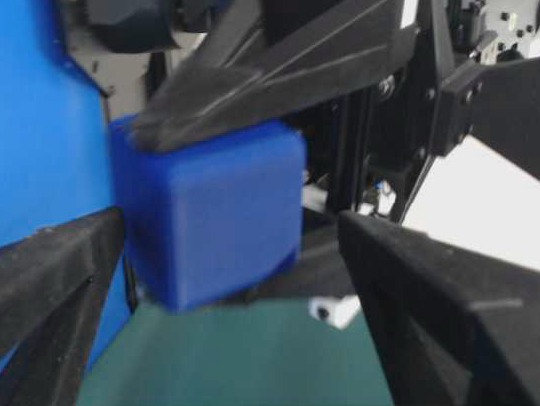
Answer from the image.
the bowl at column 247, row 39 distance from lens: Not found
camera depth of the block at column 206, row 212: 6.1 inches
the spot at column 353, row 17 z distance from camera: 7.0 inches
